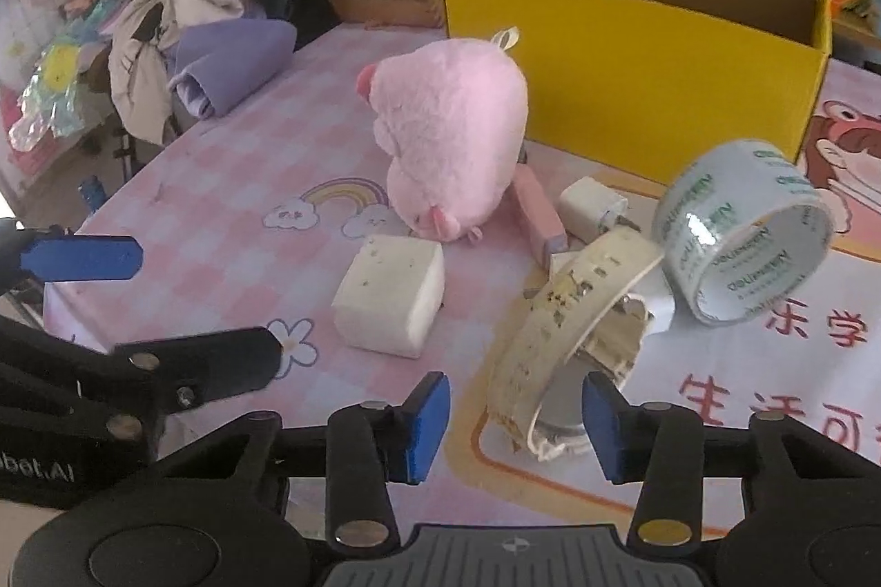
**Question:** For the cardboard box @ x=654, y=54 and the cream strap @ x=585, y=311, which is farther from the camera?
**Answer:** When the cardboard box @ x=654, y=54 and the cream strap @ x=585, y=311 are compared by camera distance, the farther is the cardboard box.

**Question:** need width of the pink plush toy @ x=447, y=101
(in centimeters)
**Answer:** Edge to edge, the pink plush toy @ x=447, y=101 spans 7.2 centimeters.

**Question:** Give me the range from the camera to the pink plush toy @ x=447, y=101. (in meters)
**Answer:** From where the picture was taken, the pink plush toy @ x=447, y=101 is about 0.233 meters away.

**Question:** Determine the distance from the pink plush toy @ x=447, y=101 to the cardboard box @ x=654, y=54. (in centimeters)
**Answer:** In the real scene, the pink plush toy @ x=447, y=101 and the cardboard box @ x=654, y=54 are separated by 11.9 centimeters, point to point.

